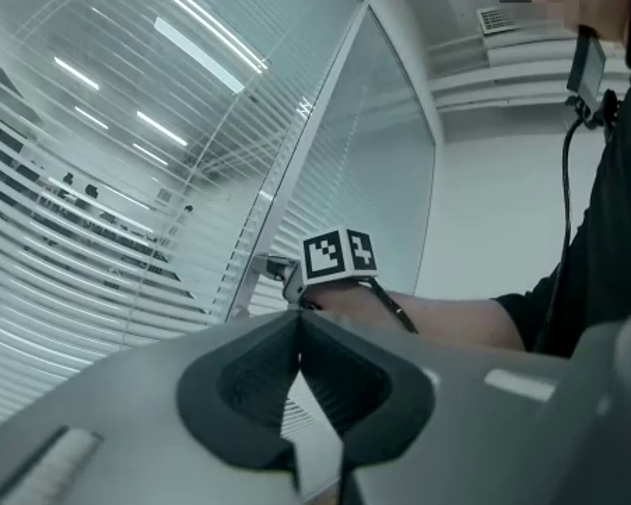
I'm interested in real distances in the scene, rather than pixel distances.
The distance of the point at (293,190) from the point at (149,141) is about 27.7 centimeters.
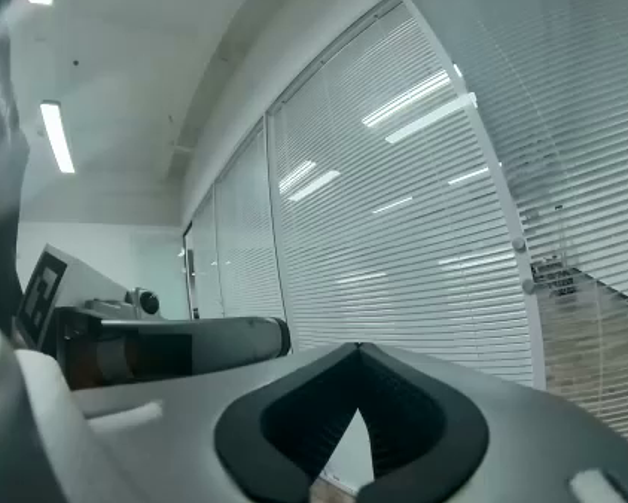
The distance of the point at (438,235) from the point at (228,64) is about 247.5 centimeters.
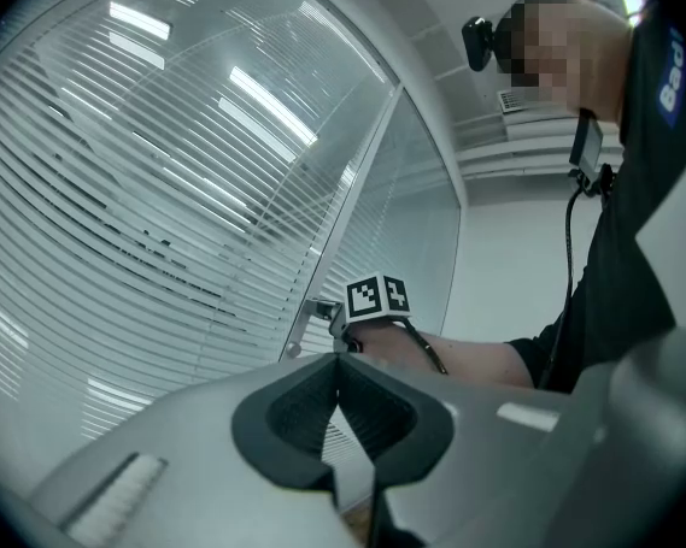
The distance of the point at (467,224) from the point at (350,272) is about 123.5 centimeters.
